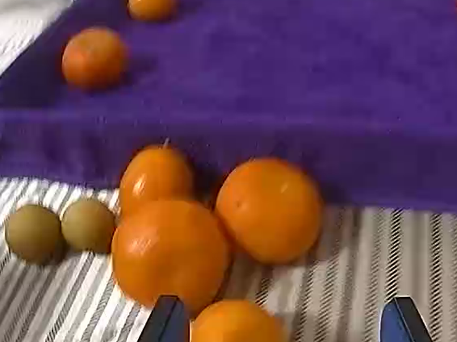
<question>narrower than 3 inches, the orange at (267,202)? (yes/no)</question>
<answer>yes</answer>
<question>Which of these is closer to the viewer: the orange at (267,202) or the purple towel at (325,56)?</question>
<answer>the orange</answer>
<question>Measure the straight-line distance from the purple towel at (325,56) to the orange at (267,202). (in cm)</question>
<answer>13.2 centimeters</answer>
